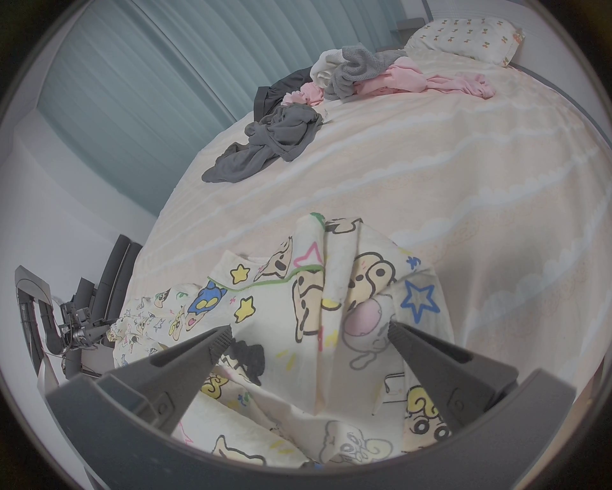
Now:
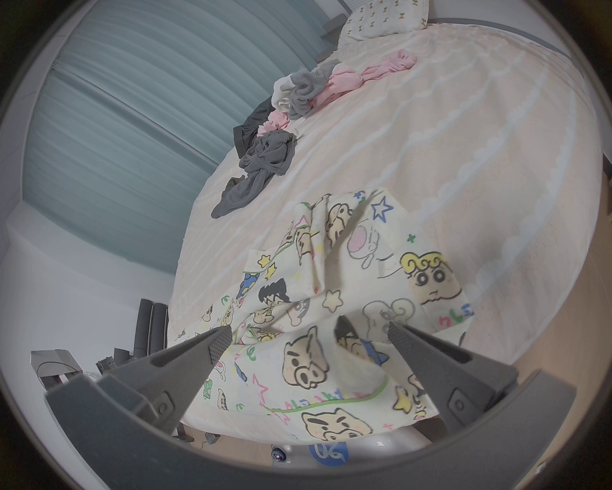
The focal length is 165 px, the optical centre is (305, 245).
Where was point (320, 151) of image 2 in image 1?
[345, 150]
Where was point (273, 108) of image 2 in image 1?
[309, 79]
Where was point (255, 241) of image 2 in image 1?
[227, 236]
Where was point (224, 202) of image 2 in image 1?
[216, 169]
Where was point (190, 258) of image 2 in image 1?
[169, 215]
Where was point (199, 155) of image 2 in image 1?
[219, 105]
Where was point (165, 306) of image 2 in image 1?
[138, 252]
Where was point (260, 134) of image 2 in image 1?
[284, 103]
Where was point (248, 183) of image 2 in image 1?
[246, 157]
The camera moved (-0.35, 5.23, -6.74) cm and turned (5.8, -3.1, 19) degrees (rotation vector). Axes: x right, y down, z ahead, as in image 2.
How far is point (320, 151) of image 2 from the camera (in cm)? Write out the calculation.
Match in image 1: (345, 150)
Lens distortion: too large to triangulate
Estimated depth ~ 27.0 cm
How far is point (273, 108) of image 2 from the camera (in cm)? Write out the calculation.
Match in image 1: (309, 79)
Lens distortion: too large to triangulate
Estimated depth ~ 48.5 cm
